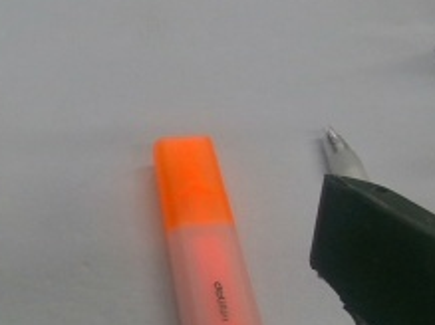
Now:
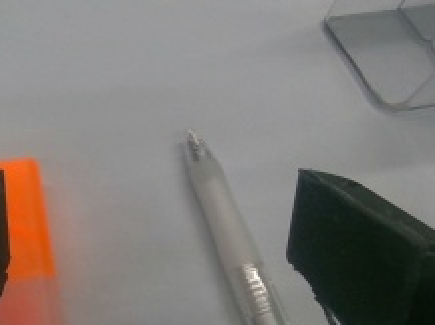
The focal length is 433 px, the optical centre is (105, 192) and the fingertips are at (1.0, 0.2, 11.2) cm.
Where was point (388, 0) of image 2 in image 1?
out of view
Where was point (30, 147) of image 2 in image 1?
[201, 129]
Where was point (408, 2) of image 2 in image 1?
out of view
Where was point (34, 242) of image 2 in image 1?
[215, 196]
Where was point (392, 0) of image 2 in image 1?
out of view
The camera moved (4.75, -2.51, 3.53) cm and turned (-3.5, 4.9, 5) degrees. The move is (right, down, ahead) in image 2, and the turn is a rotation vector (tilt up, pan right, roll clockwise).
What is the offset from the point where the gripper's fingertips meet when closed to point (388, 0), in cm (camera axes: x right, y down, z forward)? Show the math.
Match in image 1: out of view, so can't triangulate
Depth by eye ≈ 19.0 cm
Right of the camera ≈ 12.6 cm
Down from the camera ≈ -8.5 cm
From the fingertips = (right, down, depth) − fingertips = (12.6, -8.5, 19.0) − (1.0, 0.2, 11.2) = (11.6, -8.7, 7.8) cm
Between the fingers? no
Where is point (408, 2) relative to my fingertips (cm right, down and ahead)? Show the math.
Match in image 1: out of view, so can't triangulate
Depth by eye ≈ 18.4 cm
Right of the camera ≈ 13.0 cm
Down from the camera ≈ -8.2 cm
From the fingertips = (right, down, depth) − fingertips = (13.0, -8.2, 18.4) − (1.0, 0.2, 11.2) = (12.0, -8.4, 7.2) cm
Between the fingers? no
